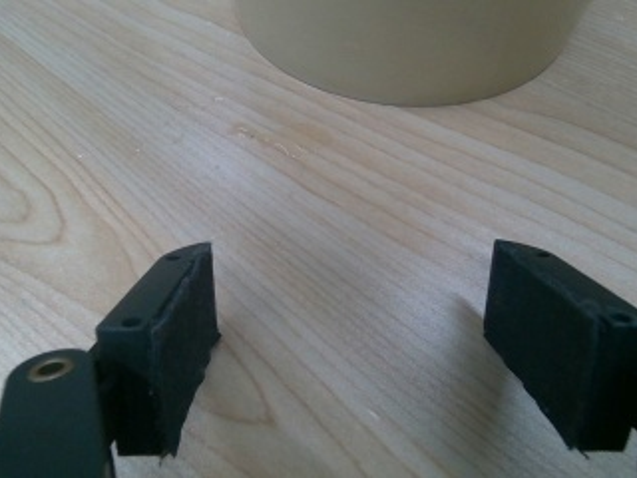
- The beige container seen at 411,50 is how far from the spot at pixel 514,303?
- 8.2 cm.
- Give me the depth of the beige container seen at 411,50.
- 12.7 cm.
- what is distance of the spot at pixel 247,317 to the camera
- 10.7 cm.
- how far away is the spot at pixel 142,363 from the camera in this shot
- 6.0 cm.
